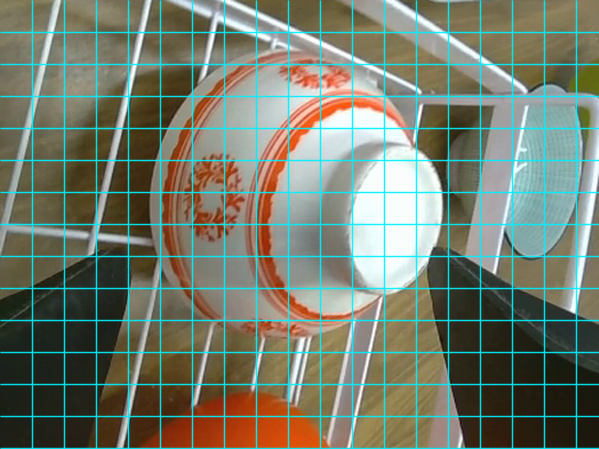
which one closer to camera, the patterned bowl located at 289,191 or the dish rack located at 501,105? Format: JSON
{"answer": "patterned bowl"}
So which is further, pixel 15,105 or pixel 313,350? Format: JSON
{"answer": "pixel 313,350"}
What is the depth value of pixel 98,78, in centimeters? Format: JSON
{"answer_cm": 20.7}
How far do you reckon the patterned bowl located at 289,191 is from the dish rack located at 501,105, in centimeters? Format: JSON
{"answer_cm": 10.8}
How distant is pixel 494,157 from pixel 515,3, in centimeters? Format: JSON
{"answer_cm": 24.1}
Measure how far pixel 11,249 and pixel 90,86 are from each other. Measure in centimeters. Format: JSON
{"answer_cm": 6.8}
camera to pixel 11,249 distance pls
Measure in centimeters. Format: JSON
{"answer_cm": 19.8}
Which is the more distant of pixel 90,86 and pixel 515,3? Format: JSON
{"answer": "pixel 515,3"}
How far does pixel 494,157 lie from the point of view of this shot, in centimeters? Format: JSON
{"answer_cm": 21.3}
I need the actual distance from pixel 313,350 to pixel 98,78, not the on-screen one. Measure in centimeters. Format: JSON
{"answer_cm": 18.7}
